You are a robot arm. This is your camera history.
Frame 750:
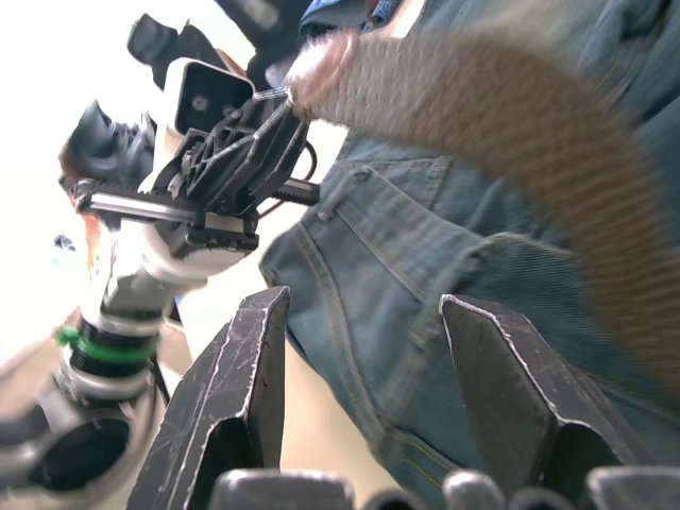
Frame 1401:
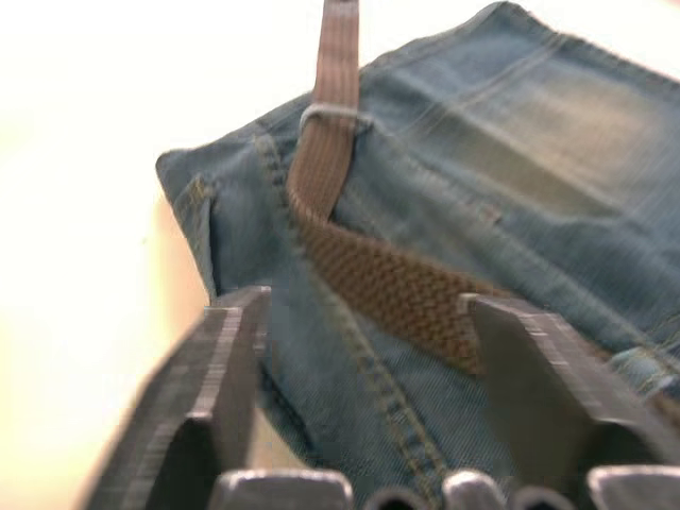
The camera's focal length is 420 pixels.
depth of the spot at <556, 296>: 7.0in
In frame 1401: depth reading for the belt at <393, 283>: 6.5in
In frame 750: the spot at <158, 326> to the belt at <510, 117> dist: 10.7in
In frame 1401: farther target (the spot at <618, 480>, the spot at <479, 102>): the spot at <479, 102>
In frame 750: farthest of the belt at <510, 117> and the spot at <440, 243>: the spot at <440, 243>
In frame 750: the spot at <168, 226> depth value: 8.1in
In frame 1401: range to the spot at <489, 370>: 3.7in
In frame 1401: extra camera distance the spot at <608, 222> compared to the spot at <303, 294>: 1.1in
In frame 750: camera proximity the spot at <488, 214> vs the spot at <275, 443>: the spot at <275, 443>
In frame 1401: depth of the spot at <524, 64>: 12.6in
